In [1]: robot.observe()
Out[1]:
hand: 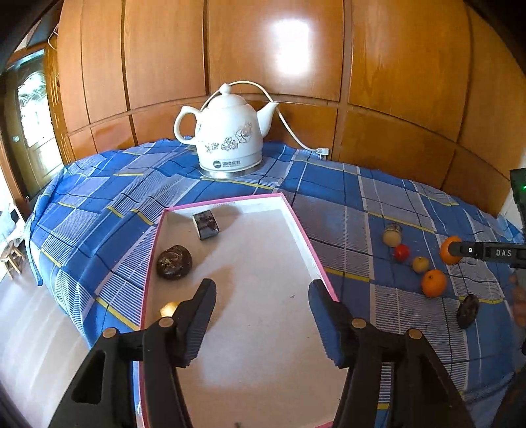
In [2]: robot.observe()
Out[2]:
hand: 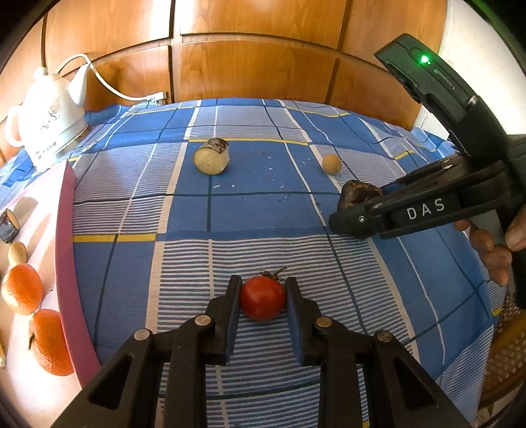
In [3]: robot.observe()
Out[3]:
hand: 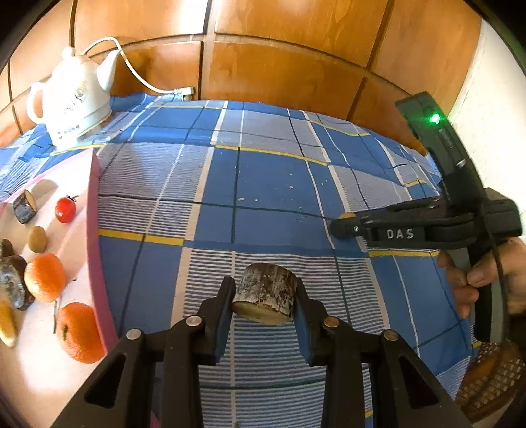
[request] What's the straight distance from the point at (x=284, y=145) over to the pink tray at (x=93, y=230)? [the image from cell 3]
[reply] Straight line: 27 cm.
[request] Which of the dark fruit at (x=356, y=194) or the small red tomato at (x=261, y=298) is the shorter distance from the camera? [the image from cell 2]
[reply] That's the small red tomato.
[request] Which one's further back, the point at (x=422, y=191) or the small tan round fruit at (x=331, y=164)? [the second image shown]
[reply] The small tan round fruit at (x=331, y=164) lies farther out.
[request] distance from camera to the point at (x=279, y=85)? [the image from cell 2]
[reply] That's 39 cm.
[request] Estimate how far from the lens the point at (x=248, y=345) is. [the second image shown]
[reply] 10 cm, roughly.
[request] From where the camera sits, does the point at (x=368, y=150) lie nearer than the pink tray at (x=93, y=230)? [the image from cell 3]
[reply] no
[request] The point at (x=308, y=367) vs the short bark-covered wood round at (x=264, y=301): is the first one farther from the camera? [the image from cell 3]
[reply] yes
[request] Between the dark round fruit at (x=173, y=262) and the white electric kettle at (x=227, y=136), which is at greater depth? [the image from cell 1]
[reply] That's the white electric kettle.
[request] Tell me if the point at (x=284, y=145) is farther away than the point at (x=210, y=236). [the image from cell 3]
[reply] yes
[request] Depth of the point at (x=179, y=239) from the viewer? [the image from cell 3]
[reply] 16 cm.
